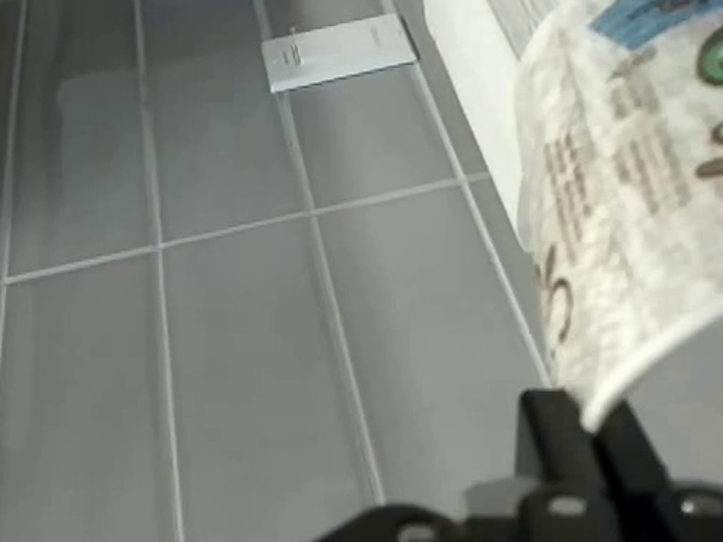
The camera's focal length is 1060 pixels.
1. Which of pixel column 720, row 236 and pixel column 84, row 142 is at the greater distance from the camera?
[1] pixel column 720, row 236 [2] pixel column 84, row 142
[2] pixel column 84, row 142
2. How far back from the lens is the cup at column 715, row 143?
[1] 16.4cm [2] 25.1cm [3] 38.4cm [4] 58.7cm
[1] 16.4cm
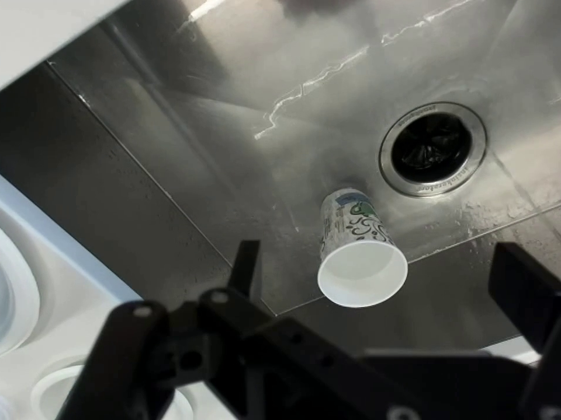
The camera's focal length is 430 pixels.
3. Which of pixel column 480, row 245 and pixel column 28, row 108 is at the greater distance from the camera?
[1] pixel column 480, row 245 [2] pixel column 28, row 108
[1] pixel column 480, row 245
4. How far back from the lens is pixel column 430, row 108?
[1] 65.9cm [2] 43.2cm
[2] 43.2cm
